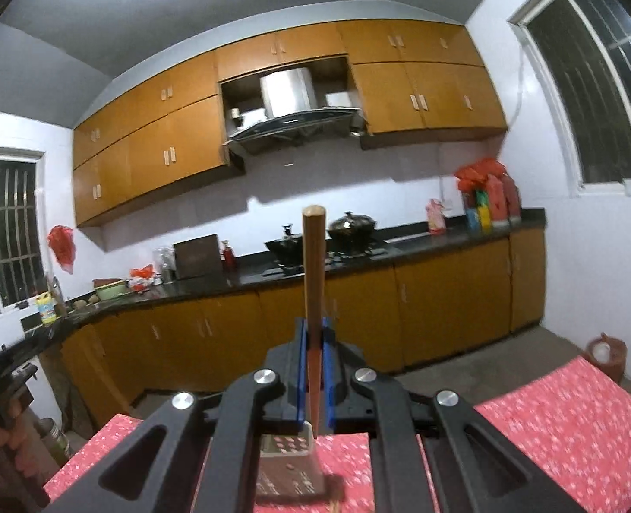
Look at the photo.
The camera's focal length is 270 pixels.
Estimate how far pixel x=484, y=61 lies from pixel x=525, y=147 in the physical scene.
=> 0.77 m.
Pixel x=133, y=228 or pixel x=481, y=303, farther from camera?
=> Pixel x=133, y=228.
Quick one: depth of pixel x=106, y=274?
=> 2.00 m.
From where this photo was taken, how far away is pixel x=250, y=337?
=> 1.45 m.
